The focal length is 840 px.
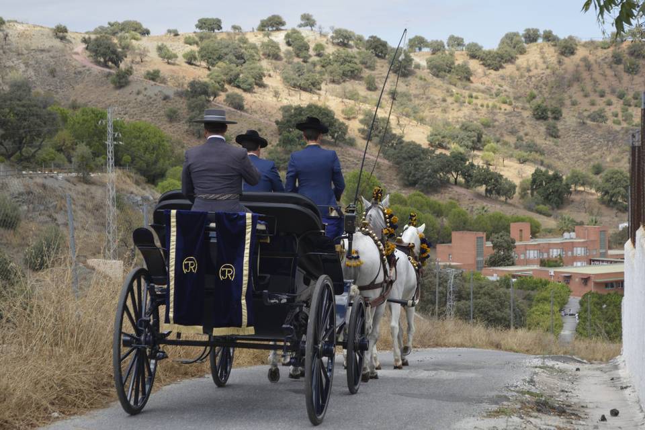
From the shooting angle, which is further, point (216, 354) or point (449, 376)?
point (449, 376)

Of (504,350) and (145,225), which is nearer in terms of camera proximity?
(145,225)

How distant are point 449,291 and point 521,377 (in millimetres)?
36013

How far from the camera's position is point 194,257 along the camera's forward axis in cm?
663

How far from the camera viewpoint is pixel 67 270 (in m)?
8.73

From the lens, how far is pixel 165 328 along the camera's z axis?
6.98 metres

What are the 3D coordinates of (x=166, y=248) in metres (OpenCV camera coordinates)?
(-1.28, 0.27, 6.97)

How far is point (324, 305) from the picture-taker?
7.22 meters

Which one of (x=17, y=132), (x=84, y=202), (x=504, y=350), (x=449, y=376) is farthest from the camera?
(x=17, y=132)

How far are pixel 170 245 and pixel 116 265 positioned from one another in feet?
12.4

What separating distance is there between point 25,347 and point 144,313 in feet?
5.01

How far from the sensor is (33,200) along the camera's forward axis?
3788 cm

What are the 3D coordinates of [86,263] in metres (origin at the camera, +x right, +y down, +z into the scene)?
(-4.33, 0.88, 15.48)

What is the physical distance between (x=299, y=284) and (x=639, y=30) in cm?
485

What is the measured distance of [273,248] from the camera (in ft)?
23.5

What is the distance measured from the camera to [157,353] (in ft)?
23.7

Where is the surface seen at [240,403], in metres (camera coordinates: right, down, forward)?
(-0.75, 1.72, 7.72)

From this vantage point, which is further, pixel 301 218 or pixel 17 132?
pixel 17 132

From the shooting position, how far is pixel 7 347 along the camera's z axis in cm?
761

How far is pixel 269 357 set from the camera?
10.0 meters

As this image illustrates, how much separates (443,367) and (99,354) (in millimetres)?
5762

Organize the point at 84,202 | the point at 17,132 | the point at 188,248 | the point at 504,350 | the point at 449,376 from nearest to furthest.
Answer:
1. the point at 188,248
2. the point at 449,376
3. the point at 504,350
4. the point at 84,202
5. the point at 17,132

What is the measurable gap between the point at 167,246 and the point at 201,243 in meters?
0.37
